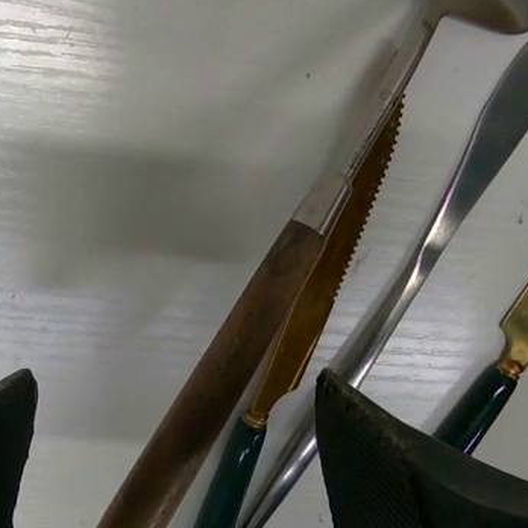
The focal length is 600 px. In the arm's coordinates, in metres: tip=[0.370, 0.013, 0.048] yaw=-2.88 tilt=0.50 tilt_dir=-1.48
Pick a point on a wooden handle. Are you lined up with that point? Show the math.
Wooden handle: at (137, 518)
Spot straight below the gripper: (171, 381)
Error right in the picture ≈ -0.010 m
Error up in the picture ≈ -0.024 m
Picture right, in the arm's axes = (cos(yaw), sin(yaw)) = (cos(-2.88), sin(-2.88)) = (-0.966, -0.259)
Picture up, in the arm's axes = (-sin(yaw), cos(yaw)) = (0.259, -0.966)
Move = error right × picture right + error up × picture up = -0.010 × (-0.966, -0.259) + (-0.024) × (0.259, -0.966) = (0.003, 0.026) m
New position = tip + move = (0.370, 0.013) + (0.003, 0.026) = (0.373, 0.039) m
Length of the move = √(0.003² + 0.026²) = 0.026 m
Lined up (within 0.02 m)? 0.026 ≥ 0.02, so no
